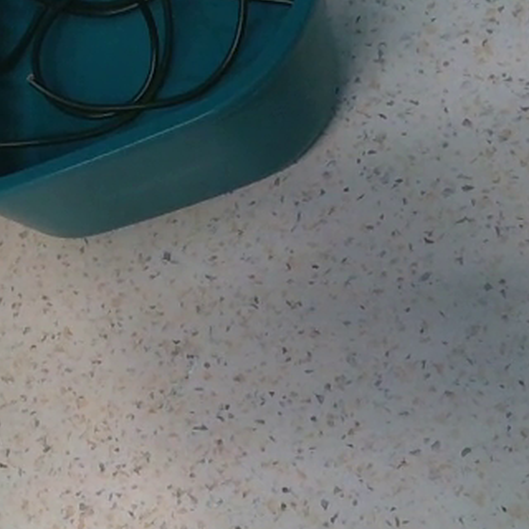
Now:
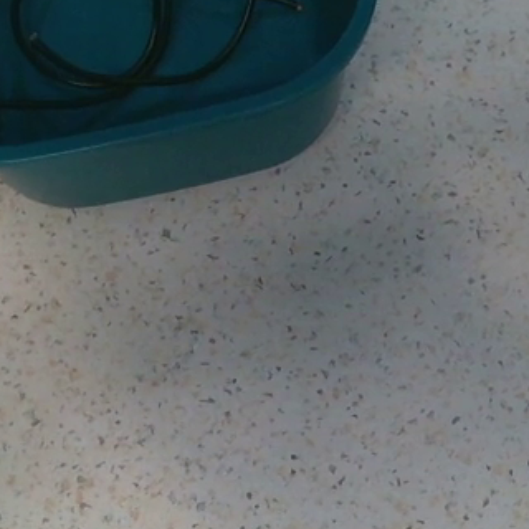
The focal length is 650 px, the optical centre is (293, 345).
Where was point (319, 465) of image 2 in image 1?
[311, 499]
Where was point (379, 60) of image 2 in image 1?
[387, 47]
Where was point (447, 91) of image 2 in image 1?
[463, 71]
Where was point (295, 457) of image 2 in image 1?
[285, 489]
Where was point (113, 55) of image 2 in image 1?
[123, 83]
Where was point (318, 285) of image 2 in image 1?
[315, 301]
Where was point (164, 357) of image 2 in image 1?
[161, 383]
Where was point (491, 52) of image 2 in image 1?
[518, 17]
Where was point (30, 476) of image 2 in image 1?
[40, 502]
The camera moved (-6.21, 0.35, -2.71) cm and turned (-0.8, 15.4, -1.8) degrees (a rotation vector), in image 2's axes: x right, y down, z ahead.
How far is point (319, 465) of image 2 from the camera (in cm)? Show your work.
Same point in image 1: (311, 499)
Lens distortion: small
With the camera's turn undone = (311, 499) rotated by (0.8, -15.4, 1.8) degrees = (129, 492)
Disparity in x = 129 - 319 = -190 px
Pixels from centre = 129 - 293 = -164 px
Depth = (focal length · move right - pixels from centre · move ahead) / disparity = (650 · (-6.21) - (-164) · (-2.71)) / (-190) = (-4036.5 - 444.44) / (-190) = -4480.94 / (-190) = 23.6 cm
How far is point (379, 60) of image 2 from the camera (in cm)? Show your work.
Same point in image 1: (387, 47)
Lens distortion: small
With the camera's turn undone = (387, 47) rotated by (0.8, -15.4, 1.8) degrees = (221, 38)
Disparity in x = 221 - 379 = -158 px
Pixels from centre = 221 - 293 = -72 px
Depth = (focal length · move right - pixels from centre · move ahead) / disparity = (650 · (-6.21) - (-72) · (-2.71)) / (-158) = (-4036.5 - 195.12) / (-158) = -4231.62 / (-158) = 26.8 cm
